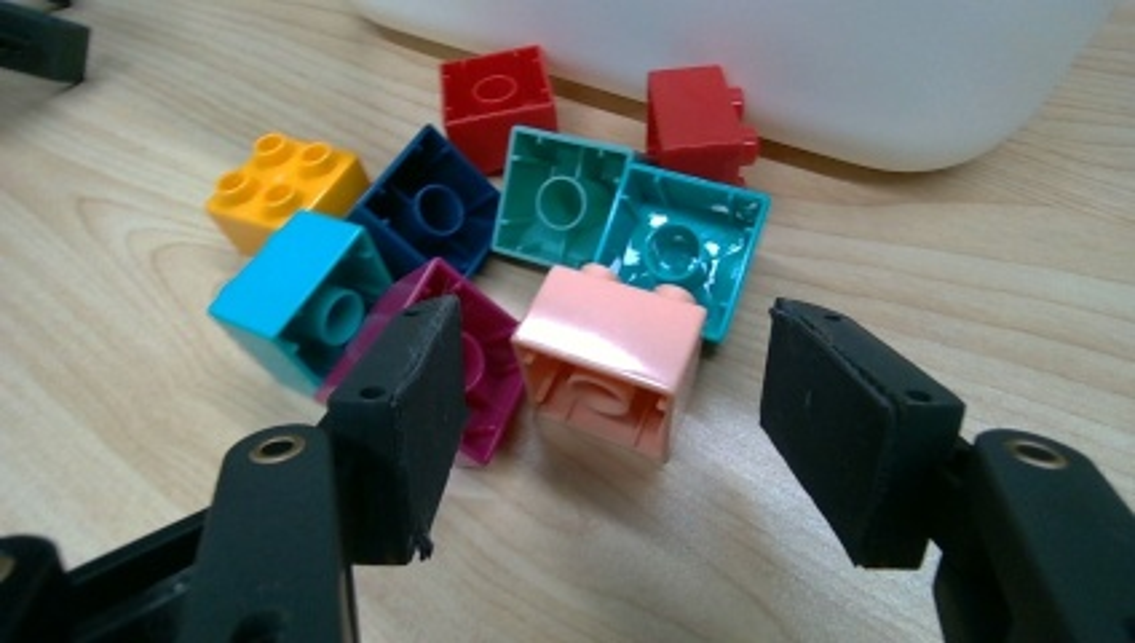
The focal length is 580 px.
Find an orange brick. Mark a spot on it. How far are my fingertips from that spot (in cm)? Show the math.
Where the fingertips would meet: pixel (612, 355), depth ≈ 11.2 cm
Orange brick: pixel (298, 175), depth ≈ 16.0 cm
Forward = object depth − fingertip depth = 16.0 − 11.2 = 4.8 cm
Right of the fingertips ≈ -8.3 cm
Down from the fingertips ≈ -4.7 cm
Distance = √(forward² + right² + down²) = √(4.8² + (-8.3)² + (-4.7)²) = 10.7 cm
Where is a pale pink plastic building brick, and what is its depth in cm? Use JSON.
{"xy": [608, 336], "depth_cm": 10.5}
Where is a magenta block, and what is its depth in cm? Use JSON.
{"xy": [493, 384], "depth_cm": 12.9}
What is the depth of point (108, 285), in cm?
17.0
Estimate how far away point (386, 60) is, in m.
0.22
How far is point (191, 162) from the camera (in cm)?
20.0
